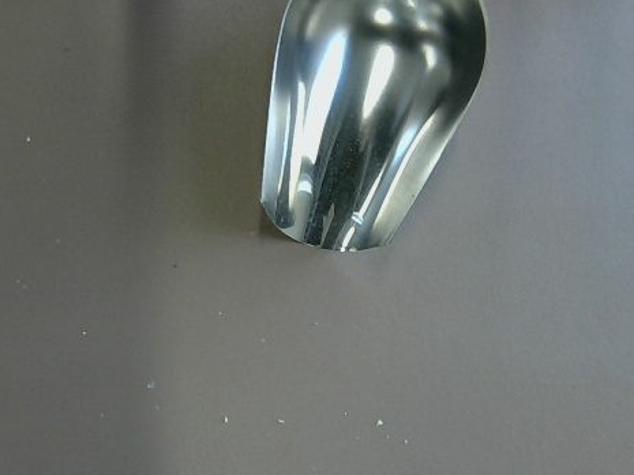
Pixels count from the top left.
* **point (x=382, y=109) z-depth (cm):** 31.9
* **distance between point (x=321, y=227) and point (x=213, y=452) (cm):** 13.2
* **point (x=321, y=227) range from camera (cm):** 32.4
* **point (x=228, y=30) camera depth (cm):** 33.0
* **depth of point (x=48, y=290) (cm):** 31.6
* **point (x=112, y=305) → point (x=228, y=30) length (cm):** 15.6
